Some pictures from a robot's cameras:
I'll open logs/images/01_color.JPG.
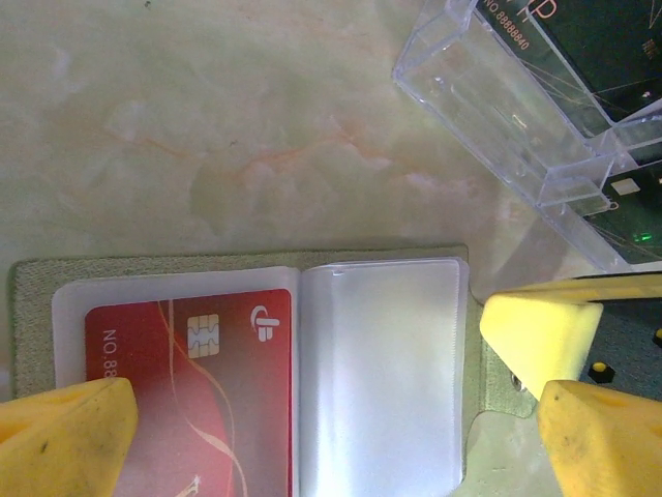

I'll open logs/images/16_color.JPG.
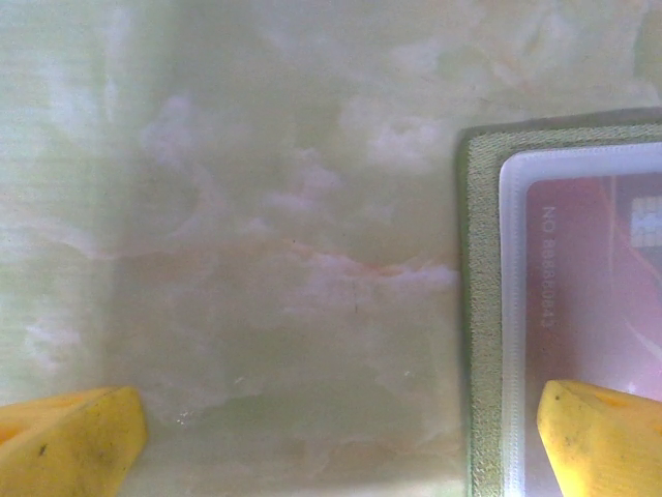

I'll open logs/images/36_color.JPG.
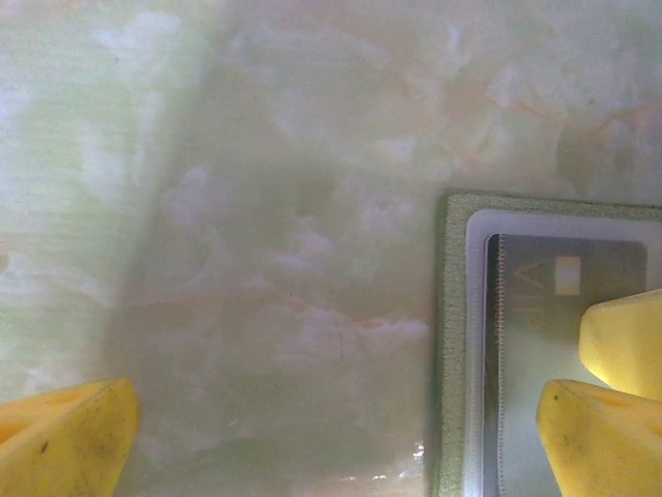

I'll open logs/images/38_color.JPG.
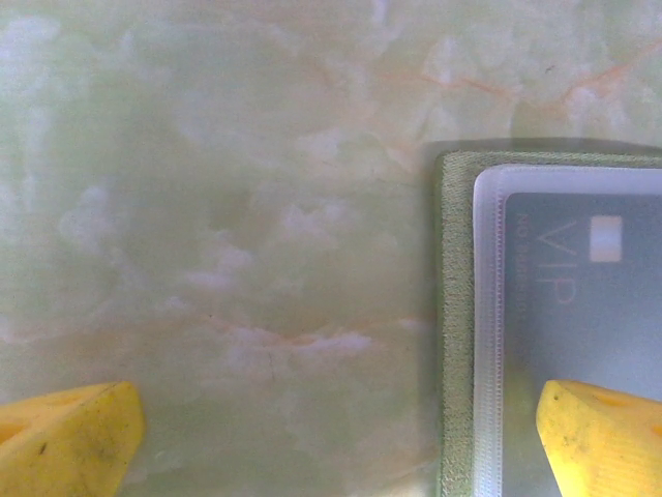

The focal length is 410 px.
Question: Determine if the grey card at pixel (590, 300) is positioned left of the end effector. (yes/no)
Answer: no

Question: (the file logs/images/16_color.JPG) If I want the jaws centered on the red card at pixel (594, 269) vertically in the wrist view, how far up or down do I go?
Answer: That's 0.021 m up, gripper frame.

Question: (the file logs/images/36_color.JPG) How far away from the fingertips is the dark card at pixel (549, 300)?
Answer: About 0.069 m from the dark card at pixel (549, 300).

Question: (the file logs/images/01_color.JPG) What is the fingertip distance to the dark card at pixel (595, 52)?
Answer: My estimate: 0.148 m.

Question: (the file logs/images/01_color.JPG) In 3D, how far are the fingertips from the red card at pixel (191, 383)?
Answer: Roughly 0.050 m.

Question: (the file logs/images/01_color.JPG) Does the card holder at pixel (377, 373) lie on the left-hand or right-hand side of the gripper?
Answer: From what I can see, right.

